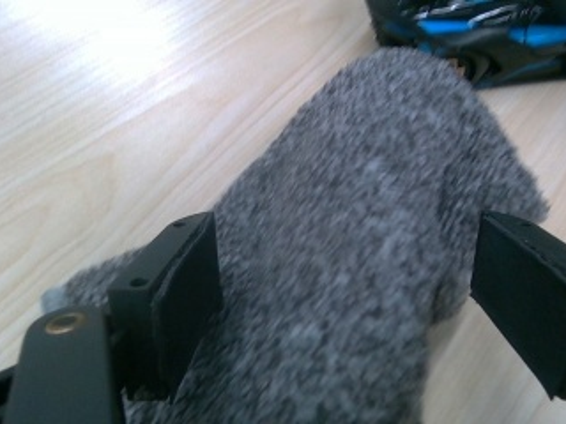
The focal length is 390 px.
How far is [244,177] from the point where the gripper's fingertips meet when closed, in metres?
0.038

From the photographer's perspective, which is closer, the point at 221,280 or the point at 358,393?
the point at 358,393

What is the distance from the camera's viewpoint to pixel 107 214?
0.493ft

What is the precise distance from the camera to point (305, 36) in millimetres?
194

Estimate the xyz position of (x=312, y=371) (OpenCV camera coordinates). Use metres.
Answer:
(0.006, 0.030, 0.072)

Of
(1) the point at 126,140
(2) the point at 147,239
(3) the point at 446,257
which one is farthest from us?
(1) the point at 126,140

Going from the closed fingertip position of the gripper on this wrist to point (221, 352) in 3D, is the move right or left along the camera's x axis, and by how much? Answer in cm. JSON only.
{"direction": "left", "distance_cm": 3.1}

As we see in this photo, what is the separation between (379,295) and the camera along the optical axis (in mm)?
76

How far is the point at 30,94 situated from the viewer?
183 millimetres

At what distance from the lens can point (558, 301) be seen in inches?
2.55

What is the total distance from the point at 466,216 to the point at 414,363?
4.5 cm

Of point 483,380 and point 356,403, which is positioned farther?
point 483,380

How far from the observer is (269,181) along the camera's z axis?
0.387 feet

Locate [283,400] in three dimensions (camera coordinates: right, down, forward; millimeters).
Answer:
(0, 36, 72)

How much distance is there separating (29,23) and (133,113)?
0.092m

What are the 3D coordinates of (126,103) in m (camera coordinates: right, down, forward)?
(-0.070, -0.049, 0.177)

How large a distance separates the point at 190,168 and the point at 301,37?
0.300 ft

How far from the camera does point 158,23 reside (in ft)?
0.667

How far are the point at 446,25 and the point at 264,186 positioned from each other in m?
0.103

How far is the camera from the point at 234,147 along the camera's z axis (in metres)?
0.162

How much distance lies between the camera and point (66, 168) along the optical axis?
0.530 ft

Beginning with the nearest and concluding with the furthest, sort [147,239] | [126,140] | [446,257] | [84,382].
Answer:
1. [84,382]
2. [446,257]
3. [147,239]
4. [126,140]

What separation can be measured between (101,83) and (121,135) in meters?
0.035

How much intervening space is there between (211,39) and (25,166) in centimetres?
10.3

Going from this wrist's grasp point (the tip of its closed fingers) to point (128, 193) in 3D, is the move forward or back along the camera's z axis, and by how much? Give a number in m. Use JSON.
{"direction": "forward", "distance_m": 0.042}

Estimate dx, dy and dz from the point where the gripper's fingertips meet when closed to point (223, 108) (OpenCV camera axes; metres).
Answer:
(-0.043, -0.054, 0.060)

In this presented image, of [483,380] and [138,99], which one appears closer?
[483,380]
